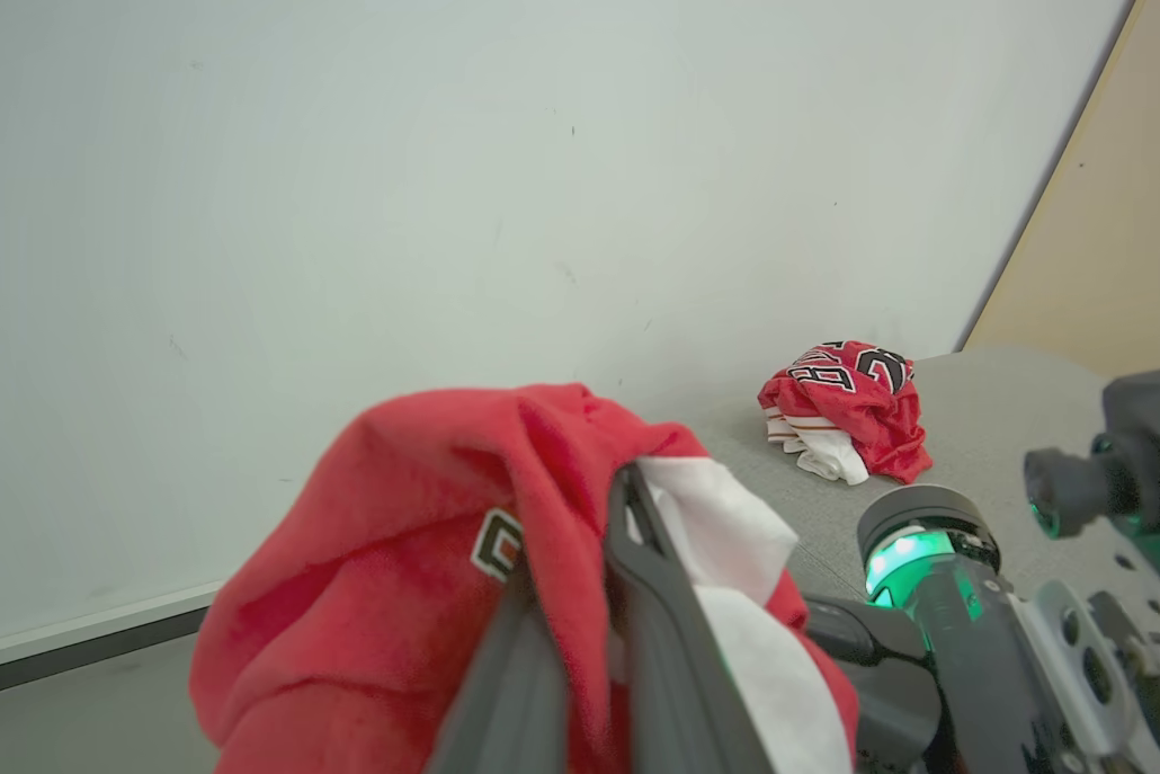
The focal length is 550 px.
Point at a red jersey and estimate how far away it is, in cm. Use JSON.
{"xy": [856, 401], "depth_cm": 50.4}
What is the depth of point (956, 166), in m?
1.08
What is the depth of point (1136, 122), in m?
1.04
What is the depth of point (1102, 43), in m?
1.17
